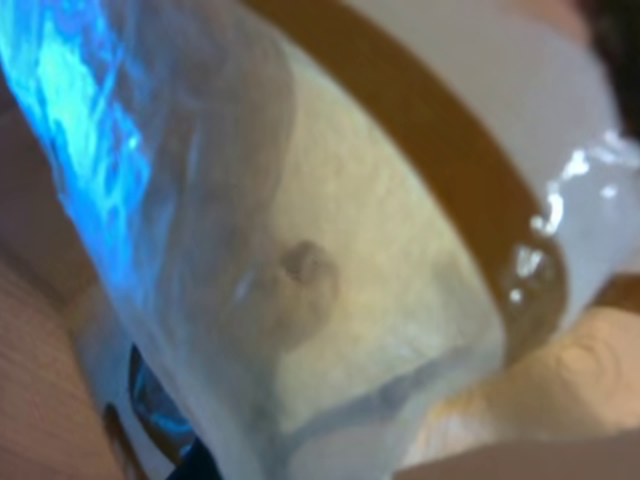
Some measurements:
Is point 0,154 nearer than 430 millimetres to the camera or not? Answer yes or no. yes
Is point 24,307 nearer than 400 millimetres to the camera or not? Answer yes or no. yes
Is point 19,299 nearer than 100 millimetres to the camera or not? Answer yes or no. no
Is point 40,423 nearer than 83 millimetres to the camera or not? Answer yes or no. no
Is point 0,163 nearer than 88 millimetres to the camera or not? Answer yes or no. no
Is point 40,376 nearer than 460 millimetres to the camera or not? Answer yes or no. yes
